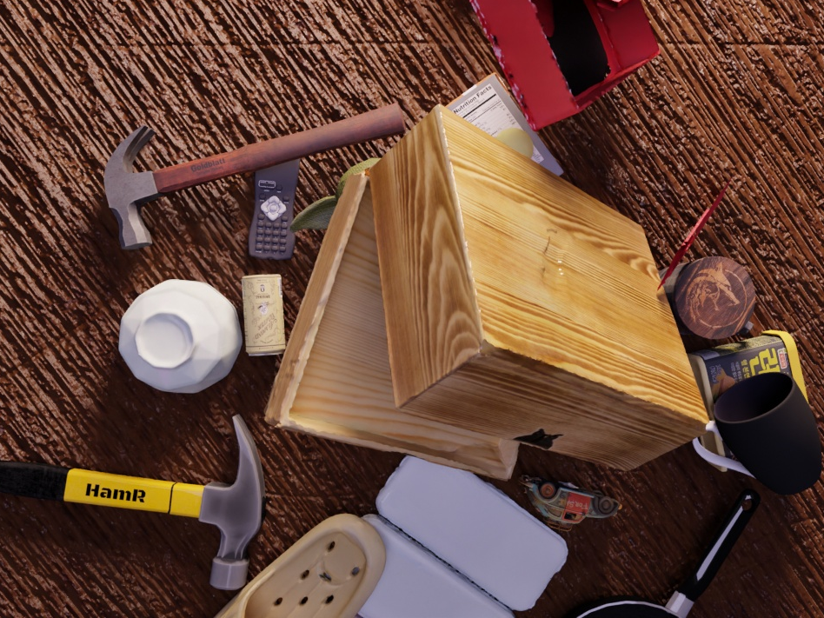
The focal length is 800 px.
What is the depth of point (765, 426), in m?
0.737
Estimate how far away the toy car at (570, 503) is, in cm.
83.6
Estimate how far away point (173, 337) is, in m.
0.753
